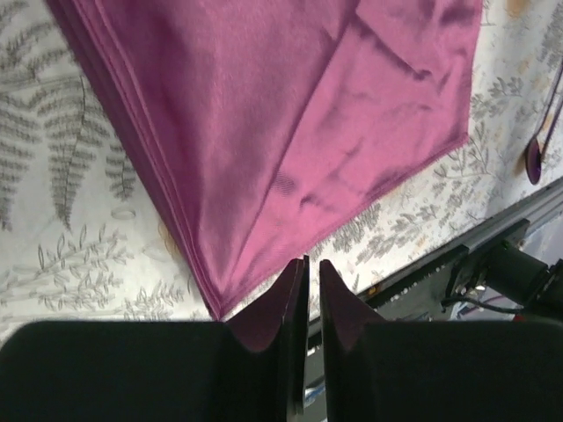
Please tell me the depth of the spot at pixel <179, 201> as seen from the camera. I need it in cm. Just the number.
16.5
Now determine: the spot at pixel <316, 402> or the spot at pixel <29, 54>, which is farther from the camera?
spot at pixel <316, 402>
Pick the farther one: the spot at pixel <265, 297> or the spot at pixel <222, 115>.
spot at pixel <222, 115>
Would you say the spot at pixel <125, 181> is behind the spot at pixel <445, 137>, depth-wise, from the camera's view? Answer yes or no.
no
